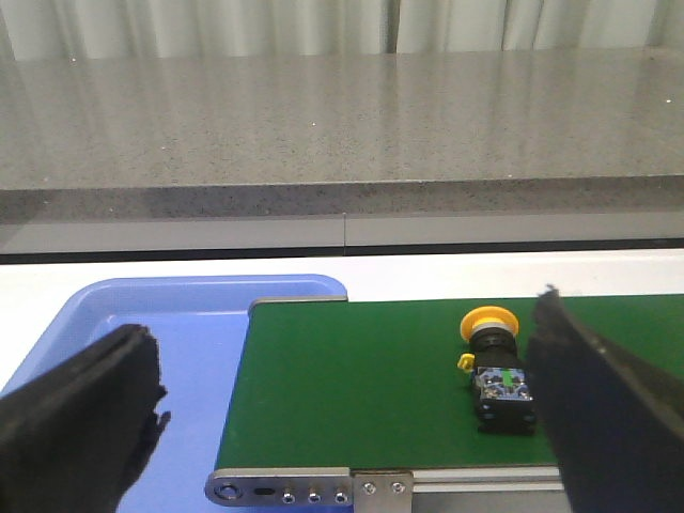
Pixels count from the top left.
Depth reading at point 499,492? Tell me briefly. 30.2 cm.
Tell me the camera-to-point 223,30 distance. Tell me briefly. Somewhere near 112.9 cm.
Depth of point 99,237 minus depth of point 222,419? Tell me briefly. It's 19.0 cm farther away.
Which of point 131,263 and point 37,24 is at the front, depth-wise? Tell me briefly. It's point 131,263.
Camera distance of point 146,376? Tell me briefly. It's about 10.1 cm away.
